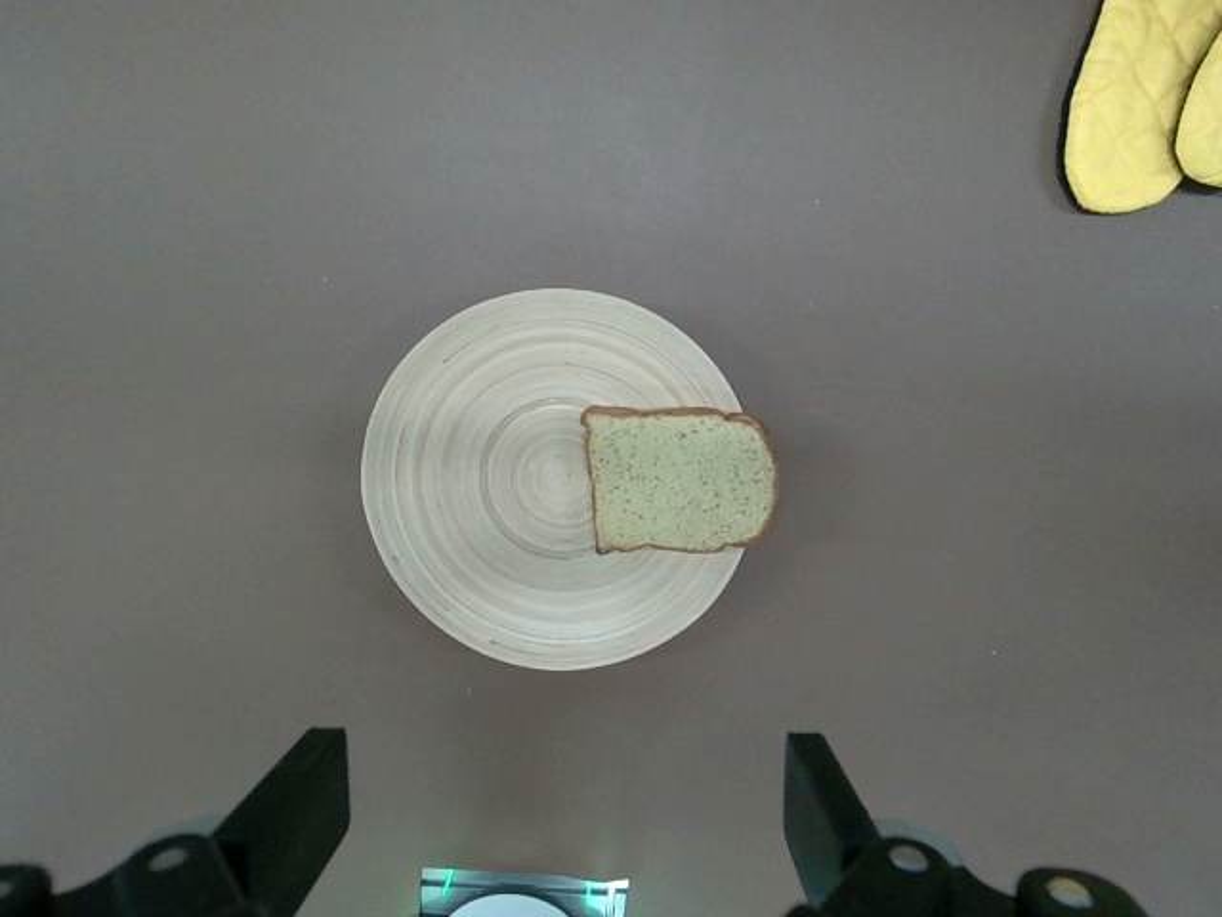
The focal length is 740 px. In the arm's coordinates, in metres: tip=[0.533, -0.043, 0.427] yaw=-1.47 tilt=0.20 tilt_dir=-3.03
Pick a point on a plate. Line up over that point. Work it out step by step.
Plate: at (478, 478)
Where the gripper would land: (600, 393)
Gap right in the picture ≈ -0.098 m
Gap up in the picture ≈ -0.065 m
Picture right, in the arm's axes = (cos(yaw), sin(yaw)) = (cos(-1.47), sin(-1.47)) = (0.101, -0.995)
Picture up, in the arm's axes = (-sin(yaw), cos(yaw)) = (0.995, 0.101)
Move = gap right × picture right + gap up × picture up = -0.098 × (0.101, -0.995) + (-0.065) × (0.995, 0.101) = (-0.075, 0.091) m
Target = tip + move = (0.533, -0.043) + (-0.075, 0.091) = (0.458, 0.048) m
Length of the move = √((-0.075)² + 0.091²) = 0.118 m
Lined up to begin with (within 0.02 m)? 0.118 ≥ 0.02, so no
